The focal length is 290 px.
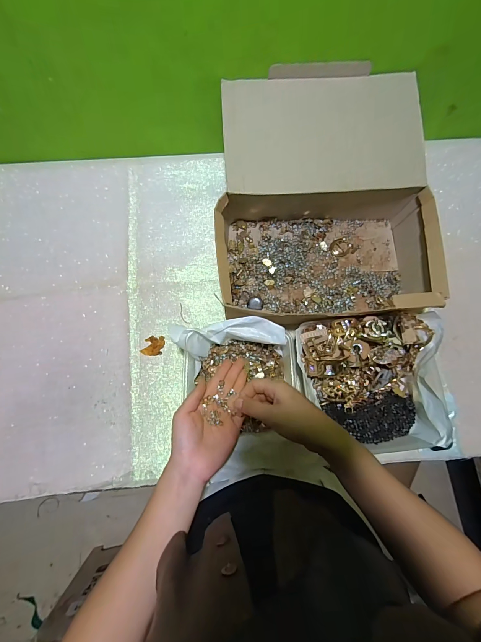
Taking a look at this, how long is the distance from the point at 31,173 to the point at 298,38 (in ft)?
1.71

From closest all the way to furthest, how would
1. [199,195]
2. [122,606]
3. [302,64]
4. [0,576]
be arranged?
[122,606] → [302,64] → [199,195] → [0,576]

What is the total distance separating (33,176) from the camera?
562 mm

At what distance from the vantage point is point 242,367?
405 millimetres

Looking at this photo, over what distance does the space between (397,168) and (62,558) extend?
1.49 m

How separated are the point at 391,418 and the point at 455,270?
313 mm

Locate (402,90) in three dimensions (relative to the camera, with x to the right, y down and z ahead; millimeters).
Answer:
(256, -365, 462)

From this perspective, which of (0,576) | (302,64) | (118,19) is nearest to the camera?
(118,19)

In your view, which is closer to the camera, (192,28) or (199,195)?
(192,28)

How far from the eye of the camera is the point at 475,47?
19.37 inches

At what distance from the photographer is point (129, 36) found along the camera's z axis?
41.6 cm

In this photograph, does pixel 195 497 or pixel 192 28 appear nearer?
pixel 195 497

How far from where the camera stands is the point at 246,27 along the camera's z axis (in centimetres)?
42.1

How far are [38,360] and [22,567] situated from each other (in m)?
1.03

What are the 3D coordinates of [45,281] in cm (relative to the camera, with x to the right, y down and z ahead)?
(-34.3, -6.9, 51.4)

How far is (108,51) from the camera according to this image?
0.42 meters

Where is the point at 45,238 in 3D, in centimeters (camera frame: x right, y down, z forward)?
(-35.7, -15.1, 53.5)

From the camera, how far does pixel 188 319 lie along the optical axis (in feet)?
1.67

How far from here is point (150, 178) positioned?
573 millimetres

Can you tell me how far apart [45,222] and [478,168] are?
33.32 inches

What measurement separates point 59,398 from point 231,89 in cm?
55.9

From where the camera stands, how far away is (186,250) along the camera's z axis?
1.784 ft

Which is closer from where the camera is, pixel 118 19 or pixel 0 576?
pixel 118 19
